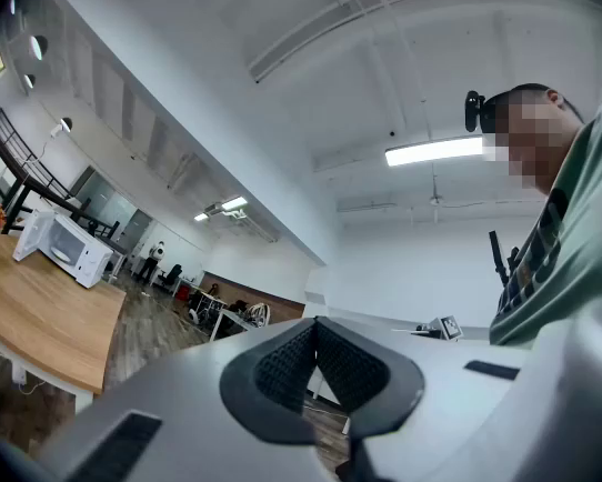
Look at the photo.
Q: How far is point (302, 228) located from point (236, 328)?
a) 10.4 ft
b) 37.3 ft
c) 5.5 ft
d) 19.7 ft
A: a)
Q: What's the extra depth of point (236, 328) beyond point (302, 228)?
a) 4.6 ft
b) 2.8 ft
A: a)
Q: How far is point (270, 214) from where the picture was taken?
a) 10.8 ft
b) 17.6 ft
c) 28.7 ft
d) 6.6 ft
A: d)
